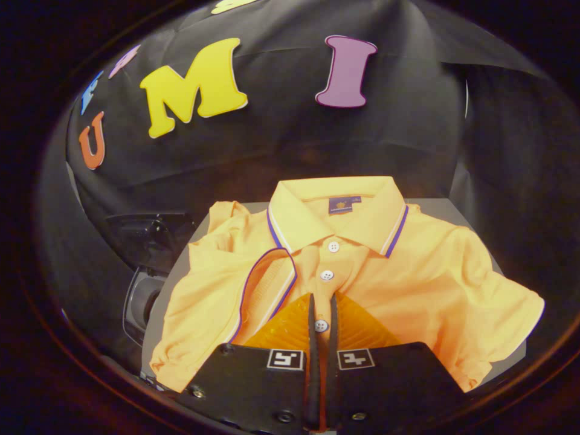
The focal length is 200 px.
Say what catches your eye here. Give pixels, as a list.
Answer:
- dark washing machine (145, 266)

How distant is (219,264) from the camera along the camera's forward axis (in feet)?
0.54

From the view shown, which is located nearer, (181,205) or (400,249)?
(400,249)

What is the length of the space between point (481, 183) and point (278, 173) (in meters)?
0.61

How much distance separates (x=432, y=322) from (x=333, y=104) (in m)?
0.55

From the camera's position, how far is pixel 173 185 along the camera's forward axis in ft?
2.16

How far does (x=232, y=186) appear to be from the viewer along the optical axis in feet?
2.07

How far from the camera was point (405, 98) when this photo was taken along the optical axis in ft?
1.19

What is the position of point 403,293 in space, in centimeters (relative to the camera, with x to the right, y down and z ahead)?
(7.8, 6.4, 11.2)

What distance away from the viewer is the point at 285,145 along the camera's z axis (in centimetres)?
52.8

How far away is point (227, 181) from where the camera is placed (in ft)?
2.05

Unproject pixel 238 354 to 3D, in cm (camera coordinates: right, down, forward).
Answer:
(-2.5, 6.2, 5.7)

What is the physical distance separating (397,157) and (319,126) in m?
0.25

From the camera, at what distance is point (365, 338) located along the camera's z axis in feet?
0.23

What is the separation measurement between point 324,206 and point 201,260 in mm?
144

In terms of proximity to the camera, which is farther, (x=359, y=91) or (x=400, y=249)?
(x=359, y=91)

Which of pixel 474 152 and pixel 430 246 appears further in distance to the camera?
pixel 474 152

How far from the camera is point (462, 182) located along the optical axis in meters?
0.40
